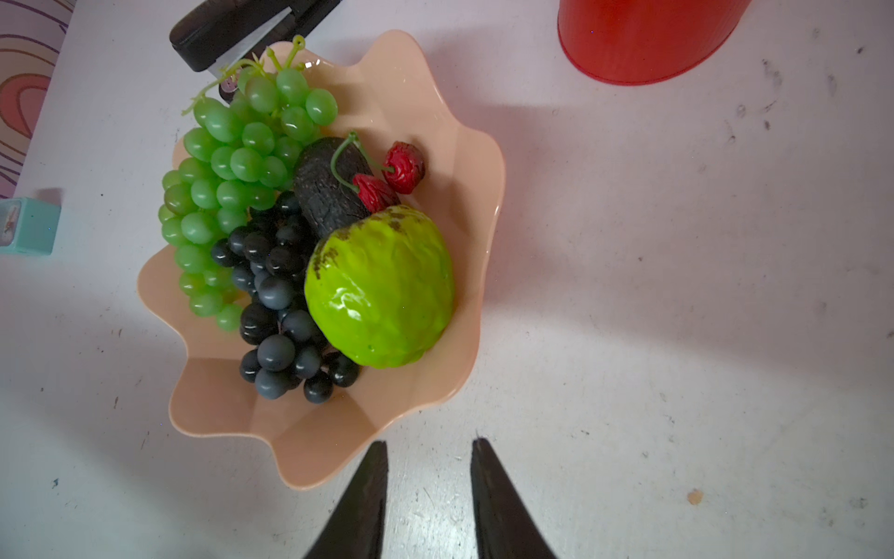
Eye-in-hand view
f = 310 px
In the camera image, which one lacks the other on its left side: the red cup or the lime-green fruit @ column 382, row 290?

The lime-green fruit

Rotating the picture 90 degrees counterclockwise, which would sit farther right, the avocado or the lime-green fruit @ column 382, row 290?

The lime-green fruit

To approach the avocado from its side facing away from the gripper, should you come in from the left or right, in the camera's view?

Left

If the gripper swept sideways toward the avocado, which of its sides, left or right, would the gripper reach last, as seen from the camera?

Left

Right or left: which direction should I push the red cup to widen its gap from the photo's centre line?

Right

